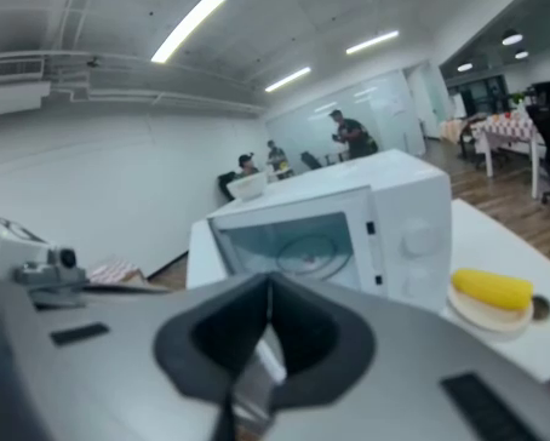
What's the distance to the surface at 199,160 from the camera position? 3430 millimetres.
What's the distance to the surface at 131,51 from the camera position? 1660 millimetres.
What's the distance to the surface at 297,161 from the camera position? 5407 millimetres.
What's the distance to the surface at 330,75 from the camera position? 3981 millimetres.
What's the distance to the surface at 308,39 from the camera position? 3024 millimetres.
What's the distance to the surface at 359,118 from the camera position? 4122 millimetres.
